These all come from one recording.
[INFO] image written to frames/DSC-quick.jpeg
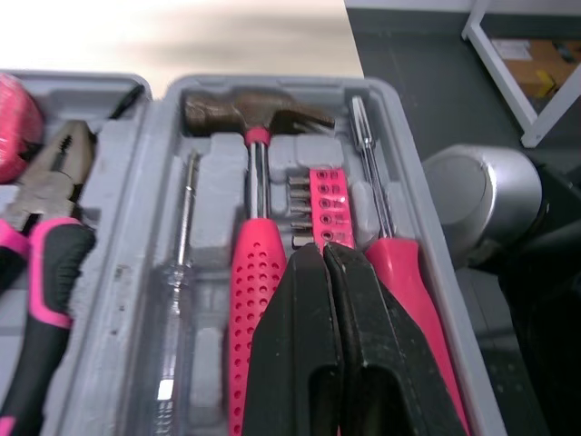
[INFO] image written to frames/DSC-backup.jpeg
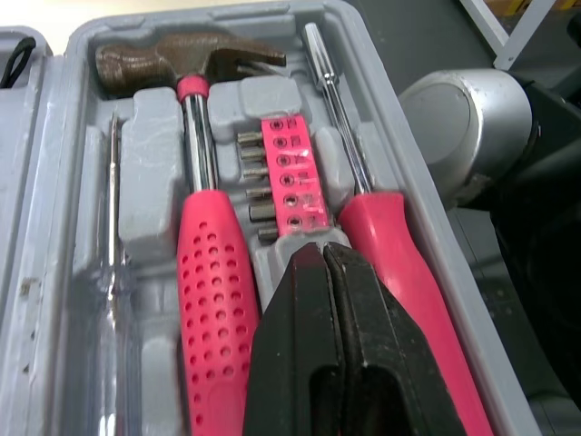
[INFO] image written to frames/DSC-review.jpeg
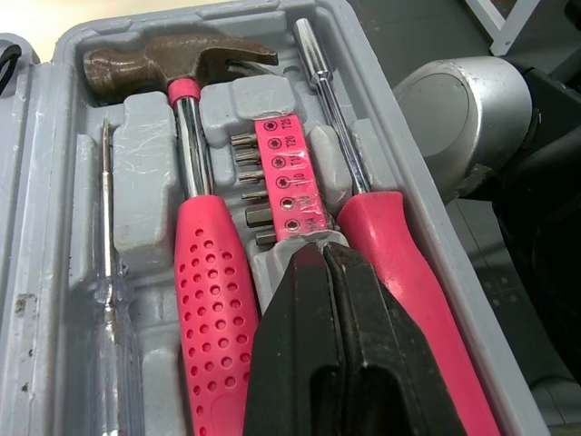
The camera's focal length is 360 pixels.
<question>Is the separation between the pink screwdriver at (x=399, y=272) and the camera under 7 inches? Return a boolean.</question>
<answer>true</answer>
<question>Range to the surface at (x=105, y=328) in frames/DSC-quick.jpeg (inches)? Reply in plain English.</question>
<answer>The surface at (x=105, y=328) in frames/DSC-quick.jpeg is at a depth of 4.3 inches.</answer>
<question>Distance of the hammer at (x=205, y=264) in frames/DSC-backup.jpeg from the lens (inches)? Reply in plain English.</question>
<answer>The hammer at (x=205, y=264) in frames/DSC-backup.jpeg sits 4.0 inches from the camera.</answer>
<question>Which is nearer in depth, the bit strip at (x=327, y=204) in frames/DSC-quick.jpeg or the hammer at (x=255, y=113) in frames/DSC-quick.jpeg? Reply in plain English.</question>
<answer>Of the bit strip at (x=327, y=204) in frames/DSC-quick.jpeg and the hammer at (x=255, y=113) in frames/DSC-quick.jpeg, the one in front from the camera's view is the bit strip.</answer>
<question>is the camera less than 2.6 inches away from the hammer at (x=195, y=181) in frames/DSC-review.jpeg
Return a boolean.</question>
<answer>false</answer>
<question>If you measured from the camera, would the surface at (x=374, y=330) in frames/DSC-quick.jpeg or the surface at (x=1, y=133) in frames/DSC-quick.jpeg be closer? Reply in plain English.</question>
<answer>Checking the surface at (x=374, y=330) in frames/DSC-quick.jpeg against the surface at (x=1, y=133) in frames/DSC-quick.jpeg, the one with less depth is the surface at (x=374, y=330) in frames/DSC-quick.jpeg.</answer>
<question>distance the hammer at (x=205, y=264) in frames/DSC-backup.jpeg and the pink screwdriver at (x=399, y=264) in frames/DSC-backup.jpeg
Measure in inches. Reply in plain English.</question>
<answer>The hammer at (x=205, y=264) in frames/DSC-backup.jpeg and the pink screwdriver at (x=399, y=264) in frames/DSC-backup.jpeg sit about 2.1 inches from each other.</answer>
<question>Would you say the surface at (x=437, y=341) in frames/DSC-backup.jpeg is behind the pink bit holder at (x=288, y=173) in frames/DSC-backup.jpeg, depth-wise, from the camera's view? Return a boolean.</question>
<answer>false</answer>
